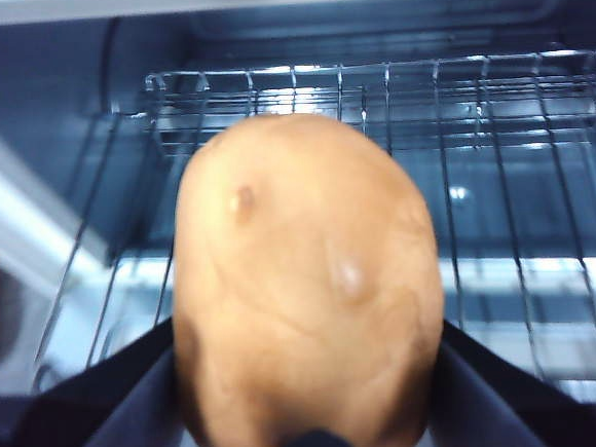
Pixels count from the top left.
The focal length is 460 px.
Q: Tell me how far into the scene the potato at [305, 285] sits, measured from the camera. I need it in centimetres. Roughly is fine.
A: 8 centimeters.
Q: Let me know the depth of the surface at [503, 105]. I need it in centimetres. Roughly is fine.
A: I'd say 28 centimeters.
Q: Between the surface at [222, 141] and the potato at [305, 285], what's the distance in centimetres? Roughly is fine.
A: They're about 3 centimeters apart.
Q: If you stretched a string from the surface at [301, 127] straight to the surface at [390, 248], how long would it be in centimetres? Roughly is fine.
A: They're about 3 centimeters apart.
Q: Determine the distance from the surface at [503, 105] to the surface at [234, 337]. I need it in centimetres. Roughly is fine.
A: Straight line: 26 centimeters.
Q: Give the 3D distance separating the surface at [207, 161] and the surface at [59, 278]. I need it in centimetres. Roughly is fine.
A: Somewhere around 17 centimeters.
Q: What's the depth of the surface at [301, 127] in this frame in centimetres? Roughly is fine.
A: Roughly 9 centimeters from the viewpoint.
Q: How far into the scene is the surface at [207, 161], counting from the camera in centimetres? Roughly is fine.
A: It's roughly 9 centimeters from the lens.
